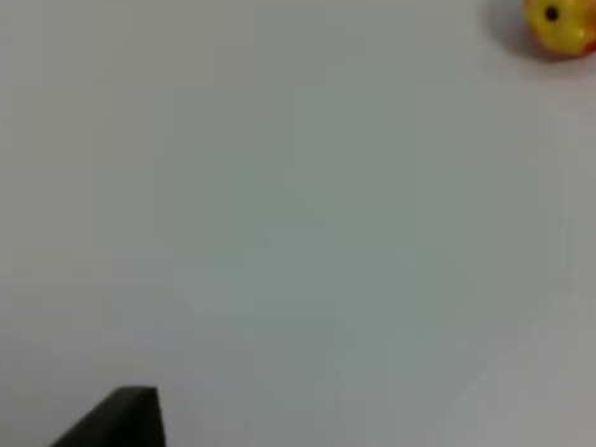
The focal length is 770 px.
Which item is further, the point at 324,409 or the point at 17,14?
the point at 17,14

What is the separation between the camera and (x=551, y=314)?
1.326 feet

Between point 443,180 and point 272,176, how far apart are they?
104mm

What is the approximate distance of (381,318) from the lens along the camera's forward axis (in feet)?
1.358

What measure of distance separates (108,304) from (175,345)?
0.048 m

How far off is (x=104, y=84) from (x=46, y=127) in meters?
0.048

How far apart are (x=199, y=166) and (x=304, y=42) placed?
4.70 inches

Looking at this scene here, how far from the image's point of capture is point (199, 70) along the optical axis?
20.66 inches

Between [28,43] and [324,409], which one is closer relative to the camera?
[324,409]

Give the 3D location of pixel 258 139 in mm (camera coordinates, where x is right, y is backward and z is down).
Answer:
(-25, -488, -53)

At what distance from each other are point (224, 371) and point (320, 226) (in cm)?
10.1

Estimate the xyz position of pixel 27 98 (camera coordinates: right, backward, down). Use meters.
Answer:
(-0.181, -0.528, -0.084)

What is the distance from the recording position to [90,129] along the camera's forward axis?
507mm

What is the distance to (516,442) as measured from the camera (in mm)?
371

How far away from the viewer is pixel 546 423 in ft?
1.229

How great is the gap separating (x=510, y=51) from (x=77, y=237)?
29.9 centimetres

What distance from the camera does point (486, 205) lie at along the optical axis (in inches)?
17.46

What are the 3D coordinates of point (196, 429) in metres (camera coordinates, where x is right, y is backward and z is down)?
(-0.051, -0.395, 0.105)

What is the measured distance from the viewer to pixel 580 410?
376mm

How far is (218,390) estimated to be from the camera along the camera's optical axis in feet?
1.326
